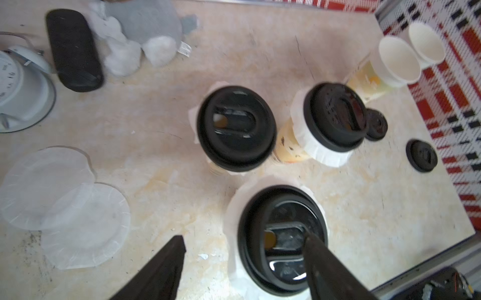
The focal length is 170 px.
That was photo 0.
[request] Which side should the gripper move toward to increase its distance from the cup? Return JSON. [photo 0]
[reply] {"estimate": "left"}
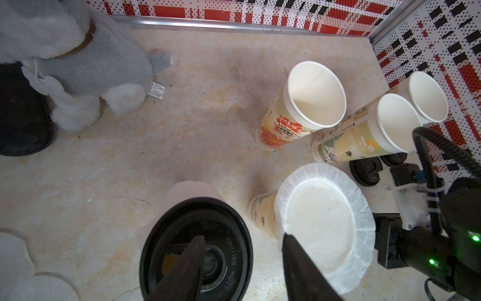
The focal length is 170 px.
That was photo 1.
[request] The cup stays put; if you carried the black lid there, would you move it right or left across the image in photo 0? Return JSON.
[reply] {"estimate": "right"}
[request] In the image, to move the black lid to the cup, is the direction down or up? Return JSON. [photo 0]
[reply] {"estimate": "up"}
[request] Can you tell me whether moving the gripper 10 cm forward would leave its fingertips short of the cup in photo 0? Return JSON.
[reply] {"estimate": true}
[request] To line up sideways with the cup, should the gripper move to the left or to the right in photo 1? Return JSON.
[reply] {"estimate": "right"}
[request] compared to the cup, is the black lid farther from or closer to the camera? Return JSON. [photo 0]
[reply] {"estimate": "closer"}
